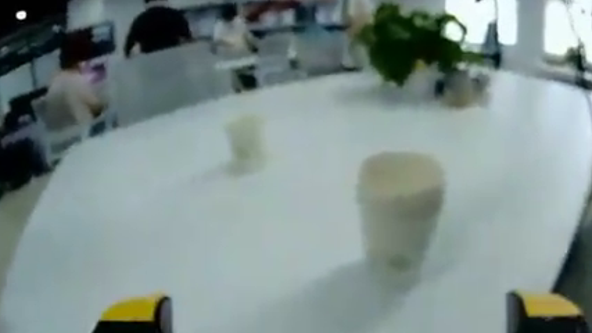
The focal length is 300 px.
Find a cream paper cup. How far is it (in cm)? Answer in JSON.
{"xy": [401, 207], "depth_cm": 20.8}
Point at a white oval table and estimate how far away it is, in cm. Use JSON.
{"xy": [204, 247], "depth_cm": 31.2}
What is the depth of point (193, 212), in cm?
37.7
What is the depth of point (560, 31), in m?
3.44
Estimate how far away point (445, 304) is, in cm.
22.5
